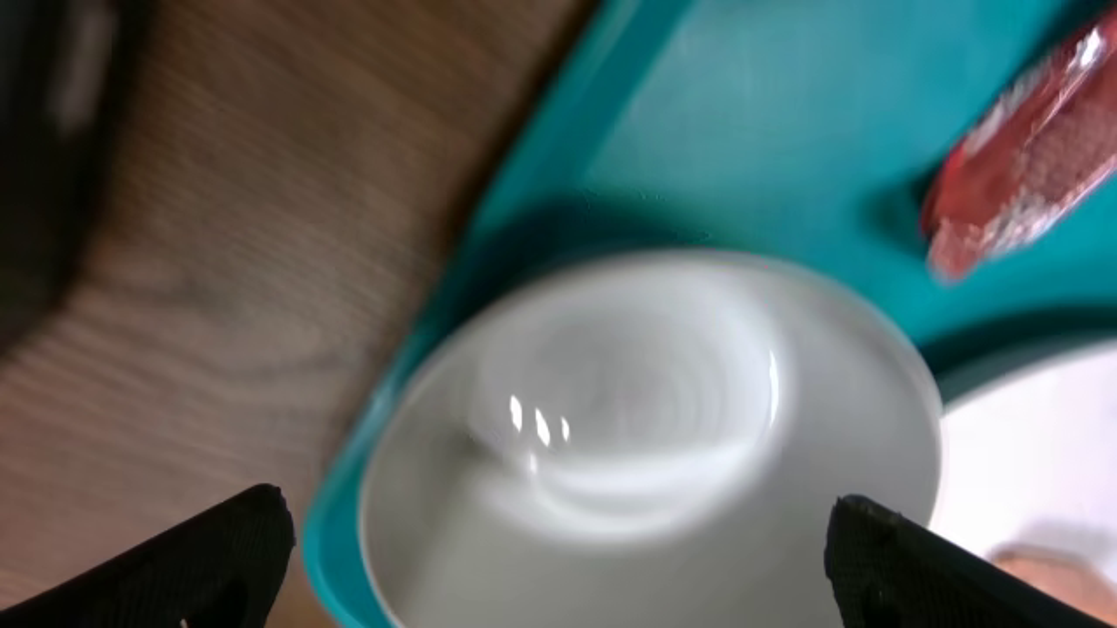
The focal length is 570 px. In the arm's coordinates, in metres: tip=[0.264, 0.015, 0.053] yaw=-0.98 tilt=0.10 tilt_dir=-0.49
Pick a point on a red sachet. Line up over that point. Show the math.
Red sachet: at (1034, 157)
Spot straight below the gripper: (537, 357)
Offset right in the image ~ 0.109 m
Offset up in the image ~ 0.053 m
Image right, in the arm's axes = (cos(yaw), sin(yaw)) = (cos(-0.98), sin(-0.98)) = (0.557, -0.830)
Image up, in the arm's axes = (-sin(yaw), cos(yaw)) = (0.830, 0.557)
Move = offset right * image right + offset up * image up = 0.109 * (0.557, -0.830) + 0.053 * (0.830, 0.557) = (0.105, -0.061) m
Goal = tip + move = (0.264, 0.015) + (0.105, -0.061) = (0.369, -0.046) m
Length of the move = sqrt(0.105**2 + (-0.061)**2) = 0.121 m
Already lined up (within 0.02 m)? 0.121 >= 0.02, so no
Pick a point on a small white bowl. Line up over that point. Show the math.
Small white bowl: at (646, 419)
Spot straight below the gripper: (537, 357)
Offset right in the image ~ 0.031 m
Offset up in the image ~ -0.021 m
Image right, in the arm's axes = (cos(yaw), sin(yaw)) = (cos(-0.98), sin(-0.98)) = (0.557, -0.830)
Image up, in the arm's axes = (-sin(yaw), cos(yaw)) = (0.830, 0.557)
Move = offset right * image right + offset up * image up = 0.031 * (0.557, -0.830) + (-0.021) * (0.830, 0.557) = (0.000, -0.037) m
Goal = tip + move = (0.264, 0.015) + (0.000, -0.037) = (0.264, -0.022) m
Length of the move = sqrt(0.000**2 + (-0.037)**2) = 0.037 m
Already lined up (within 0.02 m)? 0.037 >= 0.02, so no
